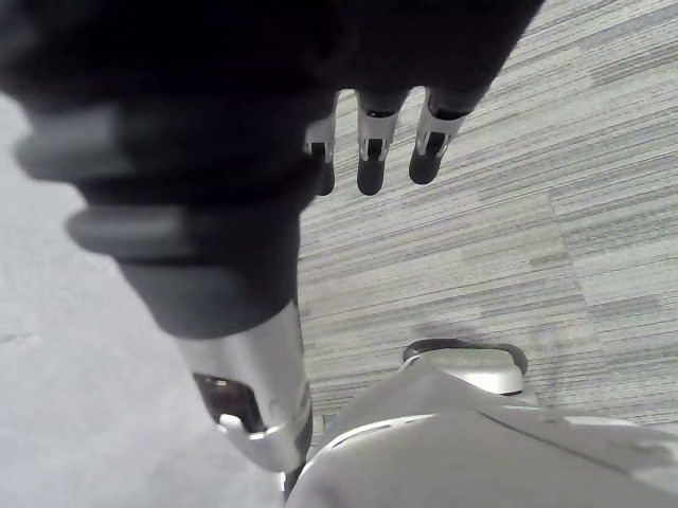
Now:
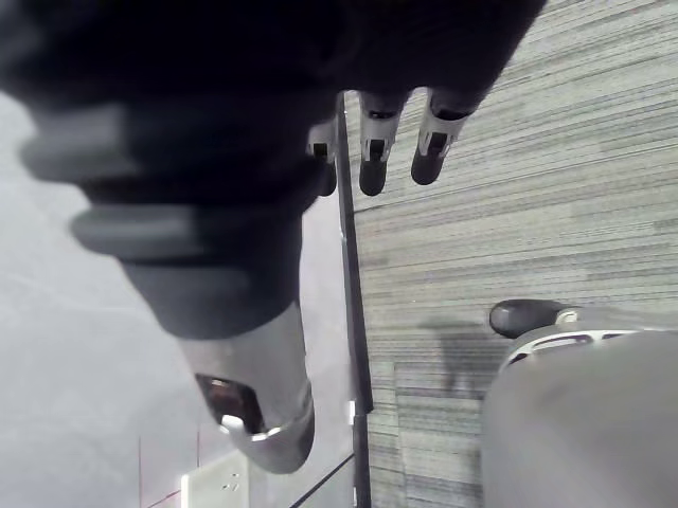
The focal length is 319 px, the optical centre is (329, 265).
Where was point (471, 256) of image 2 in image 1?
[383, 302]
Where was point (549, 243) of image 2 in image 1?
[446, 286]
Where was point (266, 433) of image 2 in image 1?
on the gripper
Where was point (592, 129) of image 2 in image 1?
[471, 181]
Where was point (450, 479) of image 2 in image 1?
out of view
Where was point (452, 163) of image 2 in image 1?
[360, 216]
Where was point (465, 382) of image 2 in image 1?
hidden
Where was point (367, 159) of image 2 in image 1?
on the gripper
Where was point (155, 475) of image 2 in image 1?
out of view
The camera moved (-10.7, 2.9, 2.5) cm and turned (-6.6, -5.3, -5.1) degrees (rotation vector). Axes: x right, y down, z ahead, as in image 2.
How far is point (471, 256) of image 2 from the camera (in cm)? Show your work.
Same point in image 1: (383, 302)
Lens distortion: small
Corrected for the turn = (383, 302) rotated by (6.6, 5.3, 5.1) degrees = (411, 272)
Shift in x = 411 - 471 = -60 px
Pixels from centre = 411 - 329 = 82 px
Depth = (focal length * move right - pixels from centre * move ahead) / shift = (319 * (-10.7) - 82 * 2.5) / (-60) = (-3413.3 - 205) / (-60) = -3618.3 / (-60) = 60.3 cm
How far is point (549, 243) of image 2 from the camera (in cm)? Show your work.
Same point in image 1: (446, 286)
Lens distortion: small
Corrected for the turn = (446, 286) rotated by (6.6, 5.3, 5.1) degrees = (480, 261)
Shift in x = 480 - 549 = -69 px
Pixels from centre = 480 - 329 = 151 px
Depth = (focal length * move right - pixels from centre * move ahead) / shift = (319 * (-10.7) - 151 * 2.5) / (-69) = (-3413.3 - 377.5) / (-69) = -3790.8 / (-69) = 54.9 cm
